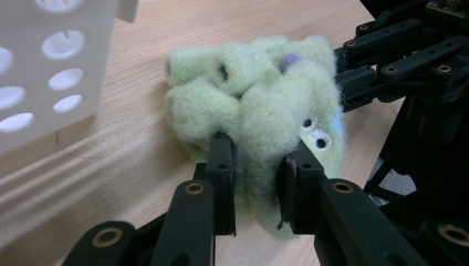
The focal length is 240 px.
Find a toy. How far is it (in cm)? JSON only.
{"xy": [254, 104], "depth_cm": 8.6}
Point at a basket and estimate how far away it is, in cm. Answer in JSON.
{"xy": [50, 67], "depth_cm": 6.0}
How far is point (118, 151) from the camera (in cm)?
10.5
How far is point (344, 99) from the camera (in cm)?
13.5
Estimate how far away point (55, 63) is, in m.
0.060
